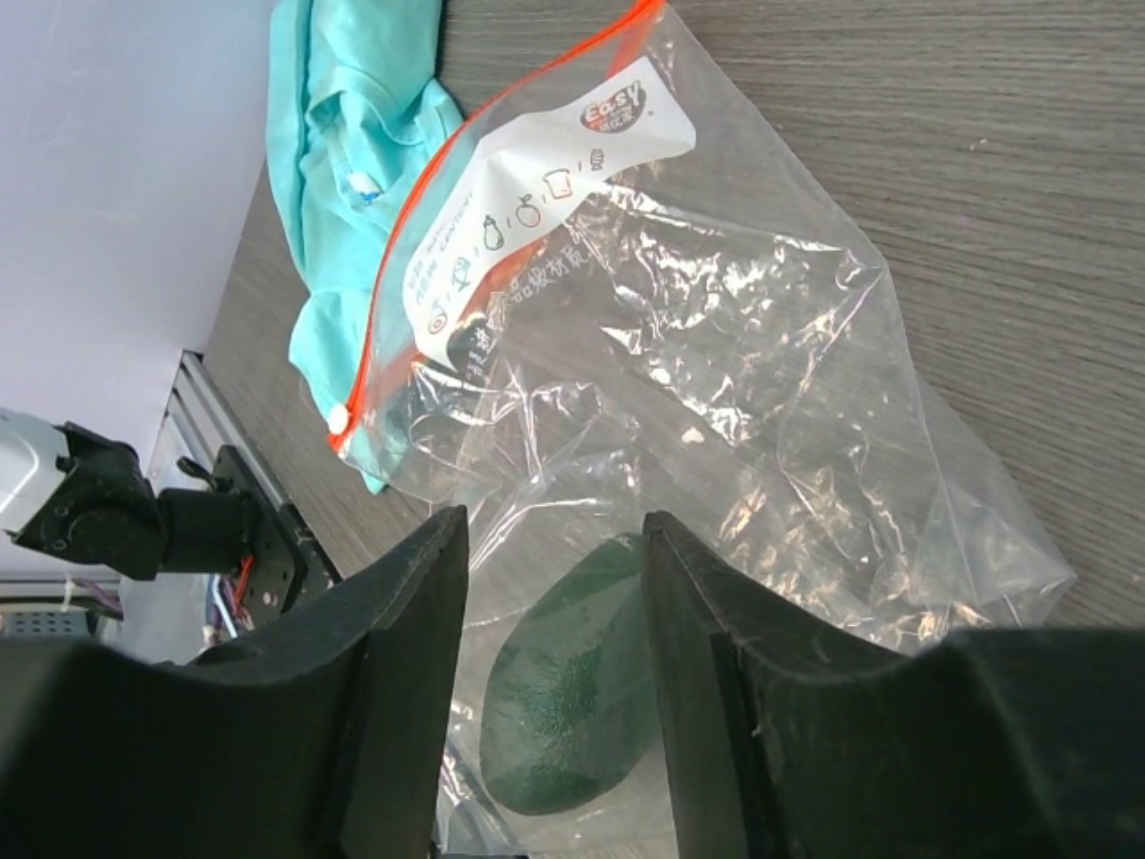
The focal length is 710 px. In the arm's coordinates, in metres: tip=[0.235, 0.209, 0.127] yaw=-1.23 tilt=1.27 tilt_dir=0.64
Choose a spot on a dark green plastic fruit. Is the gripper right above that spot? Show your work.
Dark green plastic fruit: pixel (569, 697)
Going straight down, the gripper lands at: (803, 561)
Offset right in the picture ≈ -0.056 m
Offset up in the picture ≈ -0.042 m
Picture right, in the arm's axes = (cos(yaw), sin(yaw)) = (cos(-1.23), sin(-1.23)) = (0.334, -0.942)
Picture up, in the arm's axes = (-sin(yaw), cos(yaw)) = (0.942, 0.334)
Move = offset right * picture right + offset up * picture up = -0.056 * (0.334, -0.942) + (-0.042) * (0.942, 0.334) = (-0.058, 0.039) m
Goal = tip + move = (0.235, 0.209) + (-0.058, 0.039) = (0.177, 0.248) m
Distance to move = sqrt((-0.058)^2 + 0.039^2) = 0.070 m
Lined up (within 0.02 m)? 0.070 >= 0.02, so no
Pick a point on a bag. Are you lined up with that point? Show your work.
Bag: pixel (745, 305)
Going straight down, the gripper lands at: (803, 561)
Offset right in the picture ≈ -0.007 m
Offset up in the picture ≈ 0.089 m
Picture right, in the arm's axes = (cos(yaw), sin(yaw)) = (cos(-1.23), sin(-1.23)) = (0.334, -0.942)
Picture up, in the arm's axes = (-sin(yaw), cos(yaw)) = (0.942, 0.334)
Move = offset right * picture right + offset up * picture up = -0.007 * (0.334, -0.942) + 0.089 * (0.942, 0.334) = (0.081, 0.036) m
Goal = tip + move = (0.235, 0.209) + (0.081, 0.036) = (0.316, 0.245) m
Distance to move = sqrt(0.081^2 + 0.036^2) = 0.089 m
Lined up (within 0.02 m)? 0.089 >= 0.02, so no
